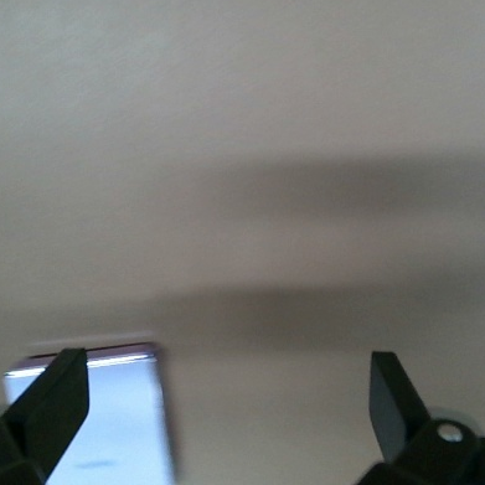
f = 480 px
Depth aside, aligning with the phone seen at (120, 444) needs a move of 6.4cm to the left and 8.2cm down.
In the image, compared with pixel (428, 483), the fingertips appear higher.
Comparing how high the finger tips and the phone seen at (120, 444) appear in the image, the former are higher.
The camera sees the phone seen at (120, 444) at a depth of 24.6cm.
